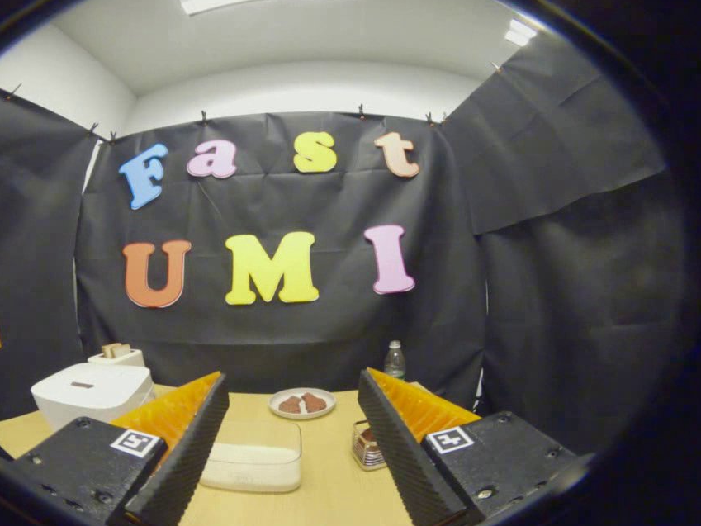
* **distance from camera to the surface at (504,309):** 95.7 centimetres
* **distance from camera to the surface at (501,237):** 98.2 centimetres
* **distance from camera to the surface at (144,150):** 85.9 centimetres
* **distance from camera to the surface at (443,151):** 124.1 centimetres
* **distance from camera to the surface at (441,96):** 156.5 centimetres
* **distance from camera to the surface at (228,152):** 101.4 centimetres
